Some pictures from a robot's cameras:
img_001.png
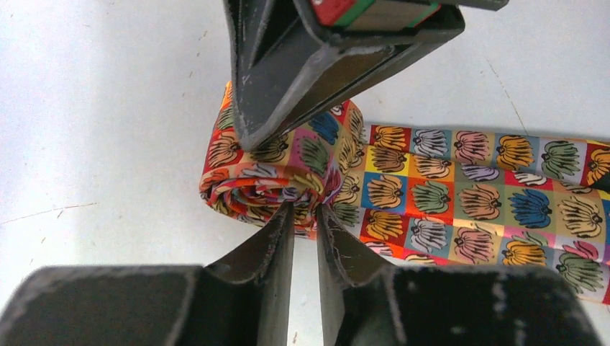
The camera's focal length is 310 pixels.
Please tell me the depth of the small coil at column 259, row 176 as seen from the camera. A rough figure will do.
approx. 12 centimetres
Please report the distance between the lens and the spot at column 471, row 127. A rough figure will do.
approx. 17 centimetres
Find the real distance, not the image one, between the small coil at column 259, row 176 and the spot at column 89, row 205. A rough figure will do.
approx. 15 centimetres
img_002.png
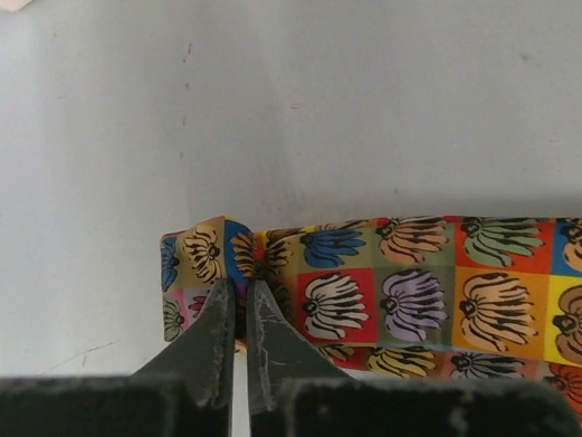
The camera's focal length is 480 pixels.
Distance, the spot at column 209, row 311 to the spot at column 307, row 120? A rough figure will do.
approx. 8 centimetres
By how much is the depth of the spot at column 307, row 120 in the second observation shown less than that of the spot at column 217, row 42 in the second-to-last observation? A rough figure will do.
5 centimetres
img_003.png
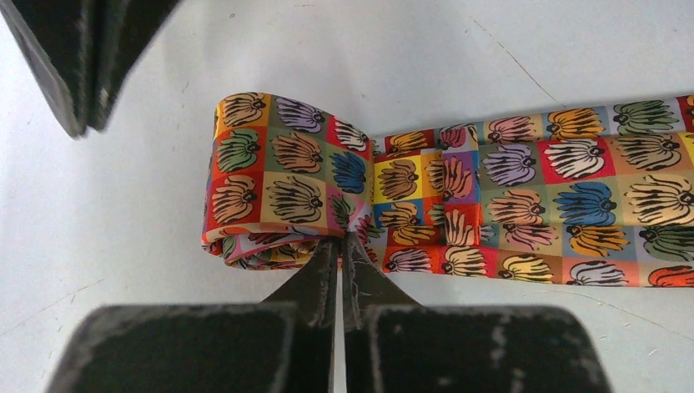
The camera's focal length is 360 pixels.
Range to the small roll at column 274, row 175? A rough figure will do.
approx. 13 centimetres
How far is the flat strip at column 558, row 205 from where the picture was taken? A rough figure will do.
approx. 13 centimetres
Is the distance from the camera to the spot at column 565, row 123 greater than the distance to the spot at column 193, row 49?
no
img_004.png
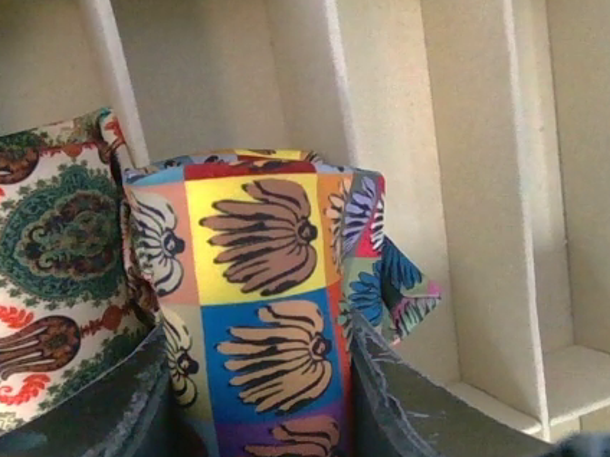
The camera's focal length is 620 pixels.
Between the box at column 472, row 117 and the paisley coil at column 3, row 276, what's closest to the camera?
the paisley coil
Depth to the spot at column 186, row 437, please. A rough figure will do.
approx. 7 centimetres
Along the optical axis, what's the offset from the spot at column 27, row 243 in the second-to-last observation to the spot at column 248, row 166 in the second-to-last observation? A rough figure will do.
approx. -14 centimetres
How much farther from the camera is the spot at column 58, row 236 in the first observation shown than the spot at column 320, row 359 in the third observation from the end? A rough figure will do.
12 centimetres
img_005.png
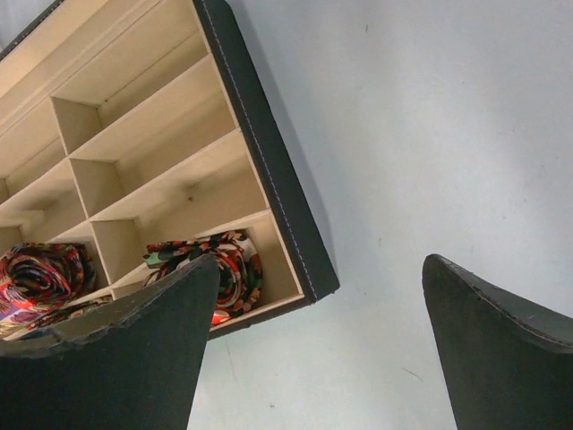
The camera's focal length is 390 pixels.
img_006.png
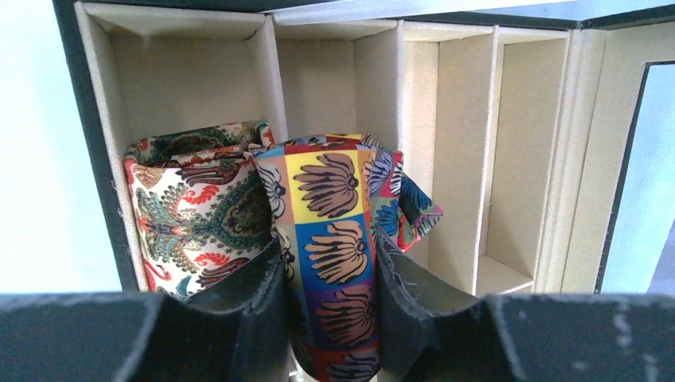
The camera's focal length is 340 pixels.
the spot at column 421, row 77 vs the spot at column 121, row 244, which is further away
the spot at column 421, row 77
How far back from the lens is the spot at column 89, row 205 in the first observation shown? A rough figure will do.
approx. 20 centimetres
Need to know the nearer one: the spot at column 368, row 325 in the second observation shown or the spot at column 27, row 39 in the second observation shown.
the spot at column 368, row 325 in the second observation shown
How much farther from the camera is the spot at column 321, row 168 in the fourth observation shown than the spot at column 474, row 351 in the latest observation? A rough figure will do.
8 centimetres
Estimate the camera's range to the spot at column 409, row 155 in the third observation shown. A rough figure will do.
approx. 15 centimetres
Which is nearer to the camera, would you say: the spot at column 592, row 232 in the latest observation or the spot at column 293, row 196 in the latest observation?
the spot at column 293, row 196 in the latest observation
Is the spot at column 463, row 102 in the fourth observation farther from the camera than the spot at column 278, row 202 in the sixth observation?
yes
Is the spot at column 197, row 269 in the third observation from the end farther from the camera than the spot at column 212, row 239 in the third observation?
no
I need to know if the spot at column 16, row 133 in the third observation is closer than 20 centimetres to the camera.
no
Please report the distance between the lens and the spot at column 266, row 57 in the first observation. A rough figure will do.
approx. 10 centimetres
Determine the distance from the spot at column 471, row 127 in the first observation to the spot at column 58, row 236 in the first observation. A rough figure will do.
approx. 27 centimetres
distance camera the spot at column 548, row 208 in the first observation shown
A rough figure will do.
approx. 15 centimetres
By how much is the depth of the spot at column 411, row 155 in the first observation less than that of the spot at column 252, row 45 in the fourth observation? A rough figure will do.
4 centimetres
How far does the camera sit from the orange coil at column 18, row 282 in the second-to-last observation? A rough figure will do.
approx. 31 centimetres
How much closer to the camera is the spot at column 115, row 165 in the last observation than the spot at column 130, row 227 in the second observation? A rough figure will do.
10 centimetres
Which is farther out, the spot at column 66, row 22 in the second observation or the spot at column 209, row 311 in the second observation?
the spot at column 66, row 22 in the second observation
